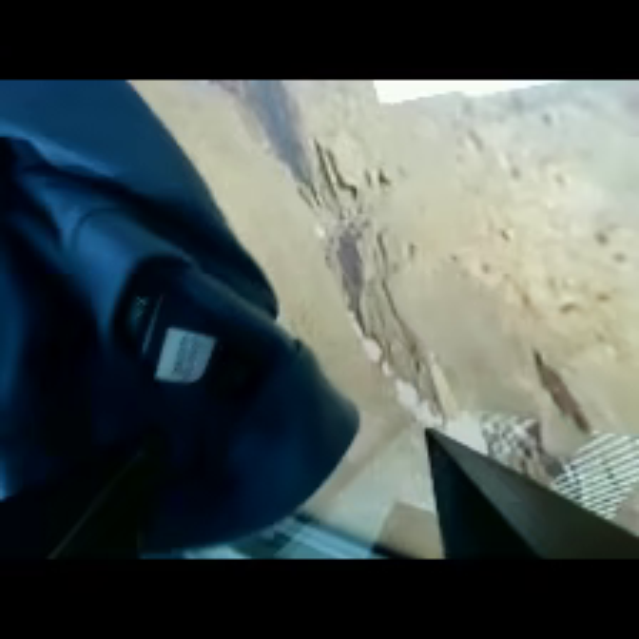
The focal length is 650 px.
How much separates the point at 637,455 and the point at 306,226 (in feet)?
0.341

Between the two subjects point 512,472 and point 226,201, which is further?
point 226,201

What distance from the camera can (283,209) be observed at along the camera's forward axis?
0.195 m

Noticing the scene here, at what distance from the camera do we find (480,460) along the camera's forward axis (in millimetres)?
141

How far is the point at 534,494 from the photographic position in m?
0.123

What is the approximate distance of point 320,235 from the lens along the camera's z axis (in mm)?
189

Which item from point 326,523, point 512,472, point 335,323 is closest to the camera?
point 512,472

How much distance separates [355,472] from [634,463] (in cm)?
10.6

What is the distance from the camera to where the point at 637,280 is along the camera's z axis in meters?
0.128

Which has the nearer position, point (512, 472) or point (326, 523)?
point (512, 472)

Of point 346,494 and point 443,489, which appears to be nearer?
point 443,489

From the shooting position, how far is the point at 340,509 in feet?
0.874

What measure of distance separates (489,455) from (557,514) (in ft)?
0.236

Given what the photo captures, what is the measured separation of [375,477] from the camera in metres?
0.234

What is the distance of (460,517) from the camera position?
141 mm

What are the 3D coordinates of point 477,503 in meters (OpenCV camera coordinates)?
(0.040, 0.030, 0.130)

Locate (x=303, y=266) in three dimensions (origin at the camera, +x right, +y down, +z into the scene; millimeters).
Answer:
(8, -27, 201)

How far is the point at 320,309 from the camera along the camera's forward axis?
0.206m

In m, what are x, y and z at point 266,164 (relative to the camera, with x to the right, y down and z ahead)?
(-0.003, -0.056, 0.190)

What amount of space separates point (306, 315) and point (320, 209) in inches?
1.56

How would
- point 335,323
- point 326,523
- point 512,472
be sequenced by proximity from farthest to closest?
point 326,523
point 335,323
point 512,472

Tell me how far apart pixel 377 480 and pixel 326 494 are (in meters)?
0.038
